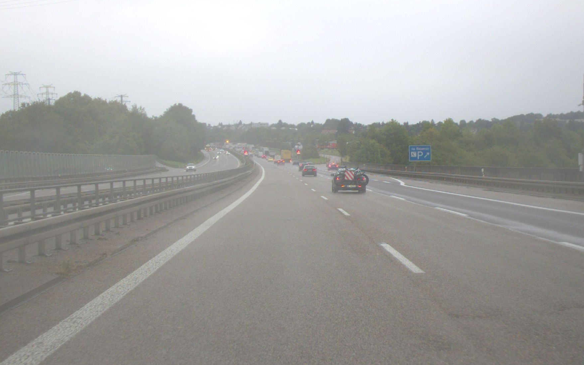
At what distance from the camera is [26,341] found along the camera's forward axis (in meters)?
10.1

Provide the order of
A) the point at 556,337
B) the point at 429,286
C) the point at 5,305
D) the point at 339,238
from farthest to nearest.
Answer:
the point at 339,238 → the point at 429,286 → the point at 5,305 → the point at 556,337

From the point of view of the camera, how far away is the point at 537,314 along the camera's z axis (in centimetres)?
1184

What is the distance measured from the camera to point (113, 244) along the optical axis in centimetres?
2079

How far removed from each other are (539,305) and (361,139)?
167 feet

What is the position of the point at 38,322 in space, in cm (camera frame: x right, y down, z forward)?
(-249, 136, 1123)

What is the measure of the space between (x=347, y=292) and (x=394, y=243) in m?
9.22

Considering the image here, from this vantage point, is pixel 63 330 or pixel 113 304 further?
pixel 113 304

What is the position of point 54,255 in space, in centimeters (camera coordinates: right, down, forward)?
(-369, 113, 1782)

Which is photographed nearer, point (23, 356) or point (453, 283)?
point (23, 356)

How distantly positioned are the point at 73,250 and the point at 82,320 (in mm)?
7958

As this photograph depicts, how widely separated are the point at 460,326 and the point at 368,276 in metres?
5.12

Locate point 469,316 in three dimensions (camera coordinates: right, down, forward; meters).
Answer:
(1.81, 1.36, 11.64)

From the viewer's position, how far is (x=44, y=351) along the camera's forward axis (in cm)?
950

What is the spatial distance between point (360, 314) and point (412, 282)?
334 cm

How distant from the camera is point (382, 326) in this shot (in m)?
10.9

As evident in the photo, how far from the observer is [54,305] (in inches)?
496

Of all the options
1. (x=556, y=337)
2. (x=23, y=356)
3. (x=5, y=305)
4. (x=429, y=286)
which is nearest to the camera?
(x=23, y=356)

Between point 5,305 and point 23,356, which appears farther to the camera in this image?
point 5,305

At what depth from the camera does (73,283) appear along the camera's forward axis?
1472cm

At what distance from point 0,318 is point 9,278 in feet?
11.3

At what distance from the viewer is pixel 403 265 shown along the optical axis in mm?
17559

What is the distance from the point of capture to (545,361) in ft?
29.3
